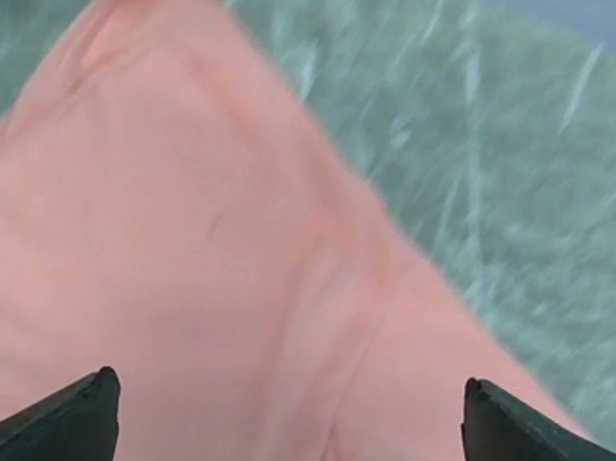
In this wrist-cam shot, is the pink cloth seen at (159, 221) on the left or the right side of the fingers?
My answer: left.
How far does the hand have to reach forward to get level with the pink cloth?
Roughly 5.9 in.
